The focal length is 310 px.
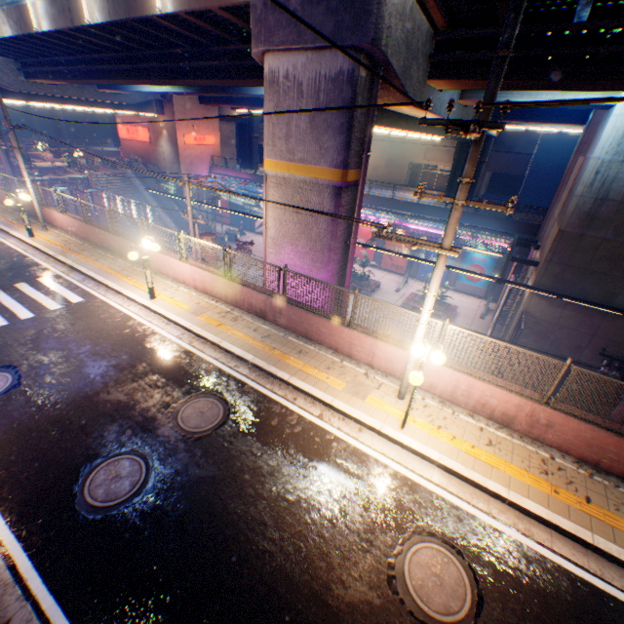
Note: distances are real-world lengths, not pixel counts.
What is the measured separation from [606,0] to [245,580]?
14.9m

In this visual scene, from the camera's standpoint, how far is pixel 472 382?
7.79m

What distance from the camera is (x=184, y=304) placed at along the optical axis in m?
11.8

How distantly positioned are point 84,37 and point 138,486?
21435mm

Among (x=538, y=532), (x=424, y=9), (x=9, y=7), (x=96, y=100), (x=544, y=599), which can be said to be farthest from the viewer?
(x=96, y=100)

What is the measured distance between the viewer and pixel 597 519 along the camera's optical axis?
599cm

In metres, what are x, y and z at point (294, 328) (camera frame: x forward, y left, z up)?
(10.52, 0.58, -0.54)

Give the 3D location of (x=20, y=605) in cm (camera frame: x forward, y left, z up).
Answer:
(447, 417, -421)

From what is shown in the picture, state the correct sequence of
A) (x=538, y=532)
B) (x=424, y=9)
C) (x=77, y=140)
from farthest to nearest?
(x=77, y=140) → (x=424, y=9) → (x=538, y=532)

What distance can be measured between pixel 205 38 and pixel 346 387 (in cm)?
1640

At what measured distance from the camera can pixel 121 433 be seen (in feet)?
23.1

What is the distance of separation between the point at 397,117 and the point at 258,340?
35.8 feet

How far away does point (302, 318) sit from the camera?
1014cm

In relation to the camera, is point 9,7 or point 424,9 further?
point 9,7

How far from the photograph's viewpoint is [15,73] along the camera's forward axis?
955 inches

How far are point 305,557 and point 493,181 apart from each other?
56.6 metres

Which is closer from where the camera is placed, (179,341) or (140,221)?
(179,341)

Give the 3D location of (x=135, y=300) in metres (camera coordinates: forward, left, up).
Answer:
(11.92, 6.76, 0.43)

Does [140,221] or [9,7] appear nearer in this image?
[140,221]

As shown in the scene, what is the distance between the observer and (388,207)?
30.2 m

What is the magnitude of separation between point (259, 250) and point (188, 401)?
29.3 meters

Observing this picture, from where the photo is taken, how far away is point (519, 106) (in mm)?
3605

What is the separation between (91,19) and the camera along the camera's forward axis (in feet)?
44.5
